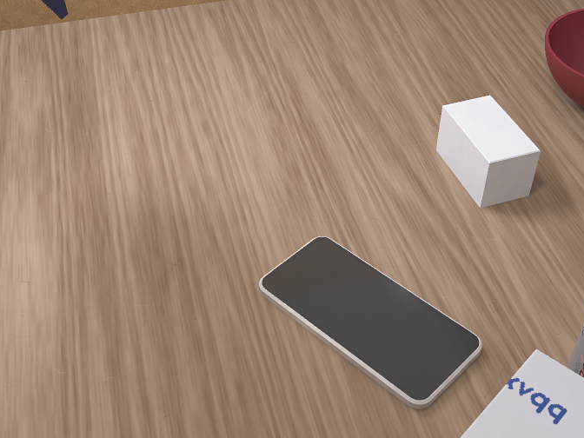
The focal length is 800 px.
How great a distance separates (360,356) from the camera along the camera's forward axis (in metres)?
0.512

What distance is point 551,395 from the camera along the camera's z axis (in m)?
0.254

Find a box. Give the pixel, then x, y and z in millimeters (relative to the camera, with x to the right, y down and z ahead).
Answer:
(487, 150), at (145, -51, 599)

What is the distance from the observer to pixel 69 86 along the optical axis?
2.448 ft

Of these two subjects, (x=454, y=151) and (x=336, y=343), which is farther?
(x=454, y=151)

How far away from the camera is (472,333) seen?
1.721 ft

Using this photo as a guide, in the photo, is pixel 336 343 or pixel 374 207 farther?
pixel 374 207

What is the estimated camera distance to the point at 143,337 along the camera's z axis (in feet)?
1.752

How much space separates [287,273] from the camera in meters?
0.564

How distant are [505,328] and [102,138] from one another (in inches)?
14.57

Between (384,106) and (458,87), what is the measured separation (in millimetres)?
75

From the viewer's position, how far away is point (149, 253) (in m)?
0.590

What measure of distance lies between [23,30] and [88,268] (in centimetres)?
35.5

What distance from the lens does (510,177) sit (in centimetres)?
60.8

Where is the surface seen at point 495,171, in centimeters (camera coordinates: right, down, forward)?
(15.1, -3.5, 59.8)

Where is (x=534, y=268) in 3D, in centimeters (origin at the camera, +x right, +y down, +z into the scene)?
(17.3, 3.5, 57.7)

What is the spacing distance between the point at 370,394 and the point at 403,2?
1.619 ft

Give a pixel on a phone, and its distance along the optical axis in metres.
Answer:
[372,321], 0.532 metres
